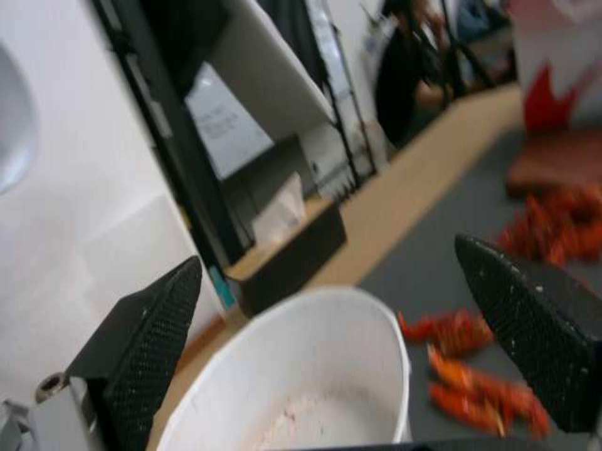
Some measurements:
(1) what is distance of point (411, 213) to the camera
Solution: about 0.551 m
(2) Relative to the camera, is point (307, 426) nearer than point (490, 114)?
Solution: yes
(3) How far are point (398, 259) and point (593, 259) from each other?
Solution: about 0.218 m
